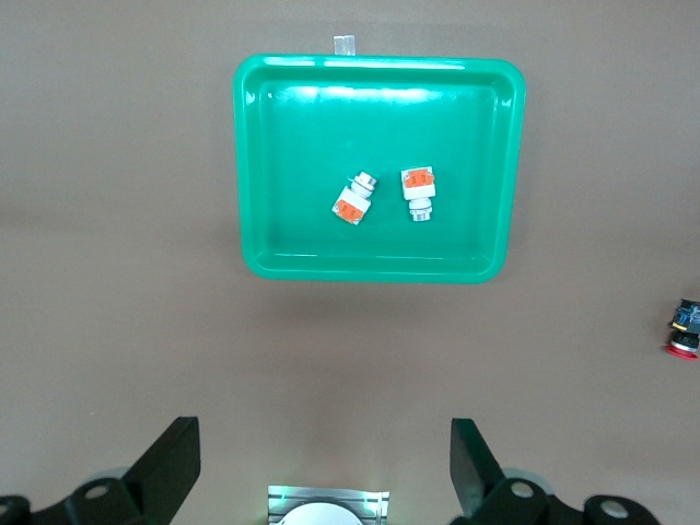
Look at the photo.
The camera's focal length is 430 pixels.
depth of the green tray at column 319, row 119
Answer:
About 51.3 centimetres
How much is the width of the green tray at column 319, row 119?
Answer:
About 32.9 centimetres
